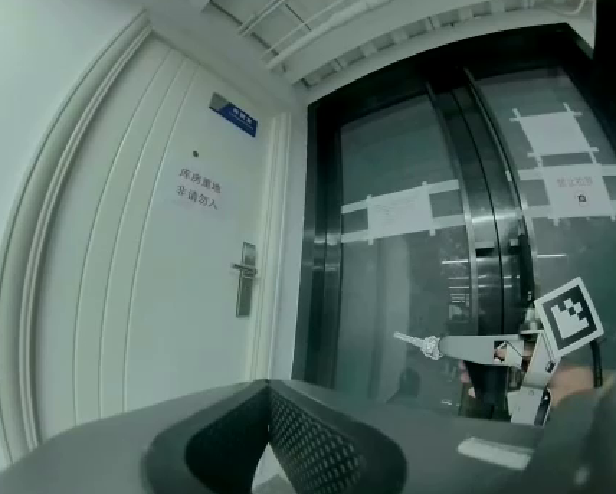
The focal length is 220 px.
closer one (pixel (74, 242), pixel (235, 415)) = Pixel (235, 415).
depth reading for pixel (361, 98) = 58 in.
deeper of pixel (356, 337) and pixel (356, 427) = Pixel (356, 337).
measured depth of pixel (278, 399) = 3 in.
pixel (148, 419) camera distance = 2 in.
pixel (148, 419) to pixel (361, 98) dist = 74 in.
